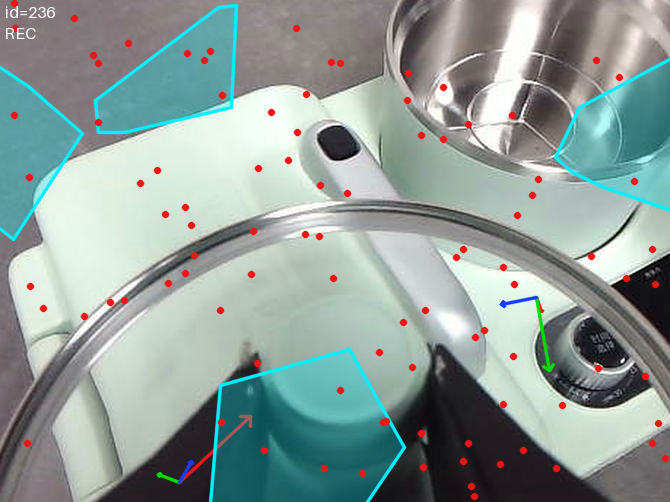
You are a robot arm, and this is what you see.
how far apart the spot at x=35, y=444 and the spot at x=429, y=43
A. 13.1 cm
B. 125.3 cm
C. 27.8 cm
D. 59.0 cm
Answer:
C
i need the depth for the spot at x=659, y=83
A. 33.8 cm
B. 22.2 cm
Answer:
A
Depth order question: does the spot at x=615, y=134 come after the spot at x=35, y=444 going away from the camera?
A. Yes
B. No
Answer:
A
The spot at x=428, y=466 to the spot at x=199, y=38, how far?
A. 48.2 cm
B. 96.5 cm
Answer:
A
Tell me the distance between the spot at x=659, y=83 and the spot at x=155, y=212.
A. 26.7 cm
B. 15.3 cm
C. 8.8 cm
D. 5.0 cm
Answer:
A
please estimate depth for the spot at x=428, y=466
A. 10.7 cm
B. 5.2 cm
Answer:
A
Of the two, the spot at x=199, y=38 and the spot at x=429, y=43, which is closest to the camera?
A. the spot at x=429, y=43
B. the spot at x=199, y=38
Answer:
A
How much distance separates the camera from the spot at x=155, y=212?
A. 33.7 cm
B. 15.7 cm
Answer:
A
